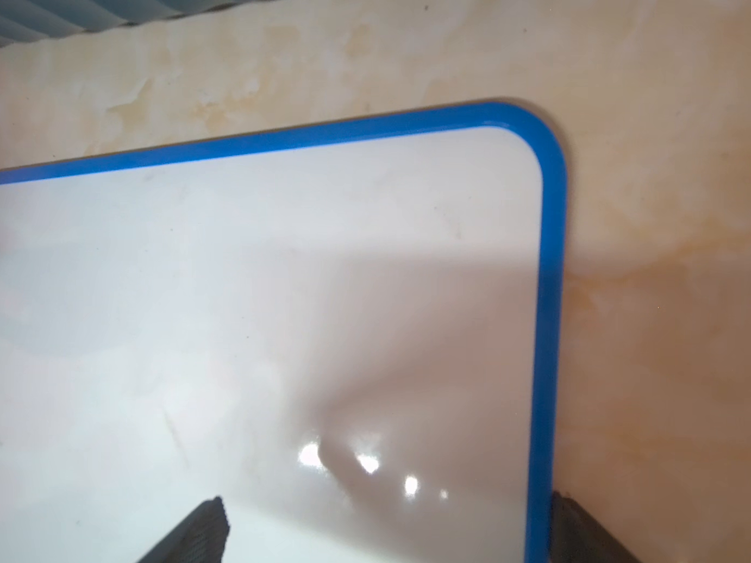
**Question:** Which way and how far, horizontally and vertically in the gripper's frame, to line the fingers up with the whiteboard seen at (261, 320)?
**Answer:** Left: 1.6 in, up: 1.2 in

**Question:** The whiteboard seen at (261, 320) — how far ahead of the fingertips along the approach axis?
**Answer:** 2.0 in

